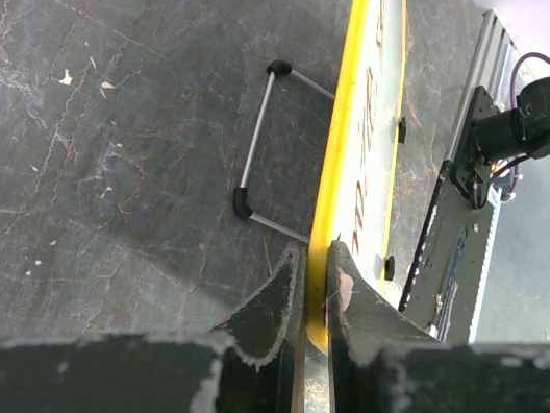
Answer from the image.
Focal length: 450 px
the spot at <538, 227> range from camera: 26.8 in
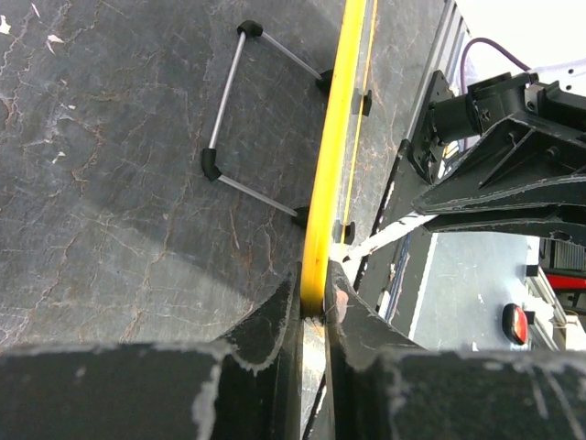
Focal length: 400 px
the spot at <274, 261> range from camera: 13.9 in
